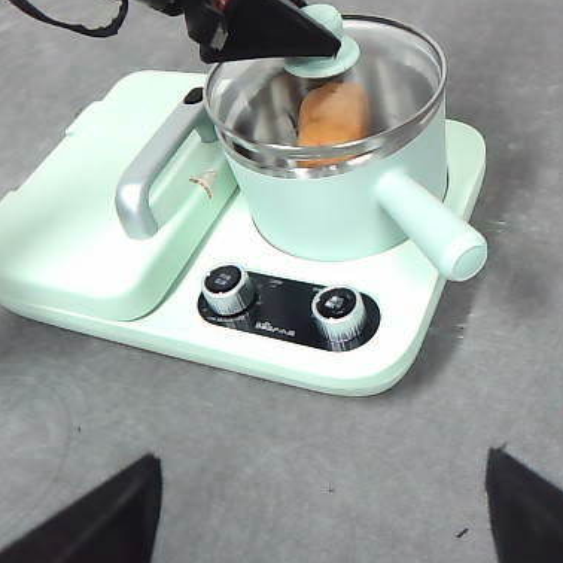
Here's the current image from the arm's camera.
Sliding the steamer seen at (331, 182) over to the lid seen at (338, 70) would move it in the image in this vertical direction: up.
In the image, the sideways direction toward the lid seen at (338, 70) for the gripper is right.
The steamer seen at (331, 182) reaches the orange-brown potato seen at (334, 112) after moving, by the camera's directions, 2 millimeters to the right, 51 millimeters up and 23 millimeters forward.
